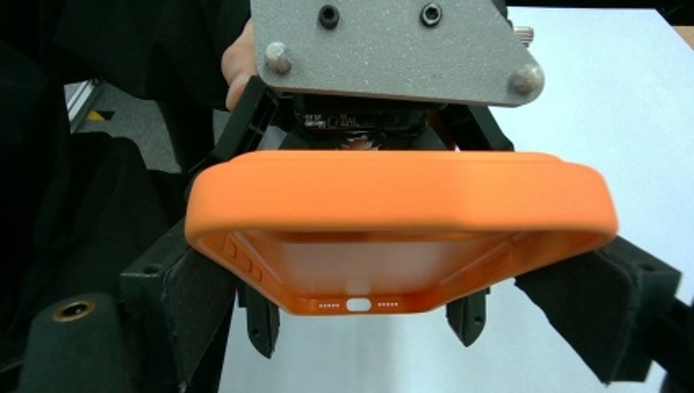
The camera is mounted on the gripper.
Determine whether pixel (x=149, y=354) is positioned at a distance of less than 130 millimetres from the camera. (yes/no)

Yes.

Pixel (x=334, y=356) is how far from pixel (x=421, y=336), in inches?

About 2.3 inches.

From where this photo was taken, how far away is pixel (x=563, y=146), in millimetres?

About 337 millimetres.

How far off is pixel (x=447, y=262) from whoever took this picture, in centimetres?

About 9.9 centimetres.

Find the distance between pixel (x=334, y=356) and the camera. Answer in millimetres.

About 226 millimetres.

